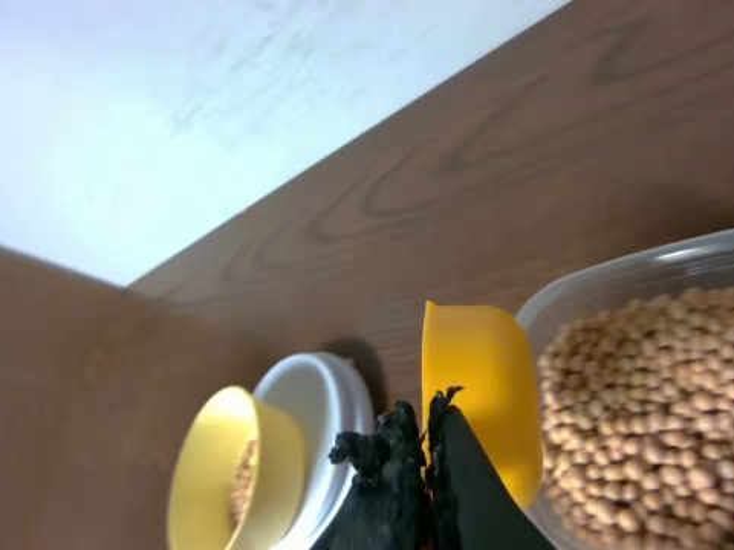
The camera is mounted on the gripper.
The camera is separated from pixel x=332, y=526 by 63 millimeters.
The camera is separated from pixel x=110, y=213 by 805 millimeters.
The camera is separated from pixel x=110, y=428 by 810 millimeters.
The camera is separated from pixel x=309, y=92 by 512 millimeters.
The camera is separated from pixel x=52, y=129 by 634 millimeters.
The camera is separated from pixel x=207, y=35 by 469 millimeters.
